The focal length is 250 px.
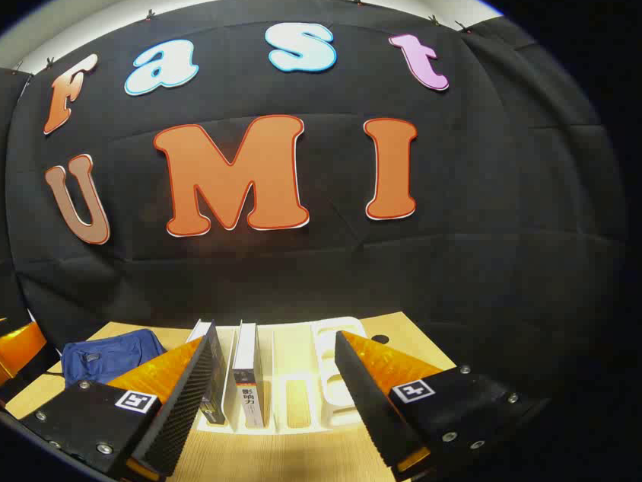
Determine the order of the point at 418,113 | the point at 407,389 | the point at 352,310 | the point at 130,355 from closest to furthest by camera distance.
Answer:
the point at 407,389 < the point at 130,355 < the point at 418,113 < the point at 352,310

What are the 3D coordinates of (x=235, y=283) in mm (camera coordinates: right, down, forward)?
(-226, 133, 621)

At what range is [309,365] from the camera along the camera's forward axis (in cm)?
48.9

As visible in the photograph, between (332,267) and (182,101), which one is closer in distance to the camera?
(182,101)

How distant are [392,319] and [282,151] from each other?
2.140ft

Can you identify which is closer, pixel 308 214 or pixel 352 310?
pixel 308 214

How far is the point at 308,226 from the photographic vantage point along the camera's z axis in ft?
1.962

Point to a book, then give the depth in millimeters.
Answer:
[246,379], 271 millimeters

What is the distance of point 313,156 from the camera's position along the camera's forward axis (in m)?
0.537

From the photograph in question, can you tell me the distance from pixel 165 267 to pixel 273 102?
0.559 m

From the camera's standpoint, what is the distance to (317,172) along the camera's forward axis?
552 mm

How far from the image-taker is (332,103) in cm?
51.0

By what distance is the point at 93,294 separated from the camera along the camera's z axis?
1.661 feet

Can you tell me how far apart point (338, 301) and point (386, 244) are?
0.233 m

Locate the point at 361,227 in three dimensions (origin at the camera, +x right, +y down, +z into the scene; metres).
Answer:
(0.107, -0.039, 0.633)

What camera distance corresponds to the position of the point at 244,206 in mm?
540

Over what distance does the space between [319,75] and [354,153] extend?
243 mm

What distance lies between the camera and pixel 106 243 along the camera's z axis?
0.488m
